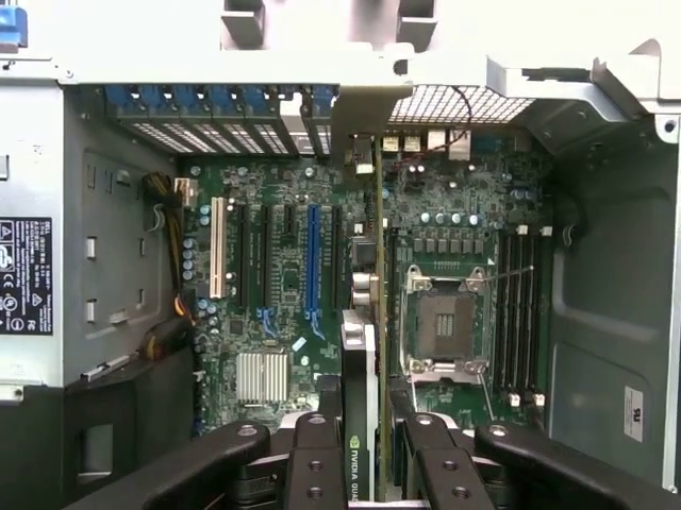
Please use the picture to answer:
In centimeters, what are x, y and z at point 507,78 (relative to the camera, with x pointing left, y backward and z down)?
(-9.1, -22.7, -10.0)

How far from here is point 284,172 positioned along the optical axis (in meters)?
0.366

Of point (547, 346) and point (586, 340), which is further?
point (547, 346)

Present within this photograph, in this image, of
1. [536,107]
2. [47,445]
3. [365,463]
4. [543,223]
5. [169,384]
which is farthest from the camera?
[543,223]

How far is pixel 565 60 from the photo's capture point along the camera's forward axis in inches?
8.94

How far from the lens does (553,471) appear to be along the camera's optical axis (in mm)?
85

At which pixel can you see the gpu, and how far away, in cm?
[360, 344], 13.2 cm

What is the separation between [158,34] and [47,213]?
9.77 inches

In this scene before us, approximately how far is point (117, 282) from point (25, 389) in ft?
0.268

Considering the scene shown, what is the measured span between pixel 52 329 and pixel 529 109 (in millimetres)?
326

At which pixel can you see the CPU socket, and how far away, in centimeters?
[445, 324], 36.4 centimeters

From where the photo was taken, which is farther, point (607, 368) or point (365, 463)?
point (607, 368)

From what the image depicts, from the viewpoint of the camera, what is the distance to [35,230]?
0.225m

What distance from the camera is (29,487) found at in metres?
0.226

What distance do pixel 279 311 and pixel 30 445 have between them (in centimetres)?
19.2

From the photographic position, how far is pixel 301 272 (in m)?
0.368

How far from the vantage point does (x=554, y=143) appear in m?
0.297

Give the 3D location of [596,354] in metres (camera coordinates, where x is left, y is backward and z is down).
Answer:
(-0.185, -0.298, 0.068)

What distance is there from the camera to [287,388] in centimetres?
36.9
